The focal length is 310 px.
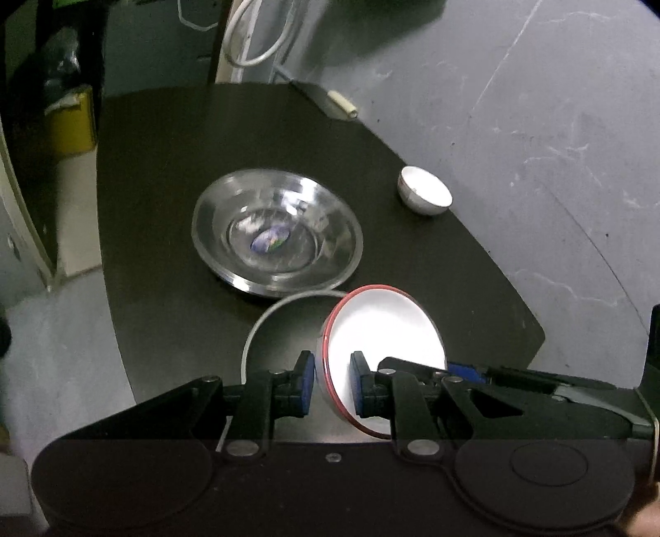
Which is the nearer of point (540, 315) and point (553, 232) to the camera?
point (553, 232)

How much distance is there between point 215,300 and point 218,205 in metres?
0.093

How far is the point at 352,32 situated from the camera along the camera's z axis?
484 millimetres

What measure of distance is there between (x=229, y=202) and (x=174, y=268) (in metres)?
0.086

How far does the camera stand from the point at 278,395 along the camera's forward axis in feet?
0.318

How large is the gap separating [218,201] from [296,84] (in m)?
0.457

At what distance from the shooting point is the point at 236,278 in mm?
230

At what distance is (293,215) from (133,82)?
1049 mm

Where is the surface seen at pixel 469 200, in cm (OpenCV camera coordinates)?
(21.4, -12.9, 44.4)

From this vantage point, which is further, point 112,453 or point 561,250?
point 561,250

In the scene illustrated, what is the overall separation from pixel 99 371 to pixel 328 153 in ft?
3.052

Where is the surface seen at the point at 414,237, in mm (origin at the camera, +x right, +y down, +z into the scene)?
(105, -58, 392)

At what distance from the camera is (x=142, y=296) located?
0.742 ft

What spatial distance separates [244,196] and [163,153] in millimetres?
154

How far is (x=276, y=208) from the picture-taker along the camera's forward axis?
1.037 ft

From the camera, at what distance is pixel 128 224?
0.258 m

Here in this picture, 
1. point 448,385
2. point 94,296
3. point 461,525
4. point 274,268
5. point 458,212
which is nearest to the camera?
point 461,525

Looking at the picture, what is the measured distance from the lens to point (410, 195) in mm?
395

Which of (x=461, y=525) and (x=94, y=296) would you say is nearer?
(x=461, y=525)

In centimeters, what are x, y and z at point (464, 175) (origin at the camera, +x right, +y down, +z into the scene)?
(20.5, -16.8, 43.6)

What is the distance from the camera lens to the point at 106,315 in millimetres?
850

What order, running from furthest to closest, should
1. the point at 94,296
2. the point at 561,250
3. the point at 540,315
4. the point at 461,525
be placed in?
the point at 94,296 > the point at 540,315 > the point at 561,250 > the point at 461,525

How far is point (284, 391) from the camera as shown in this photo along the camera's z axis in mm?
100
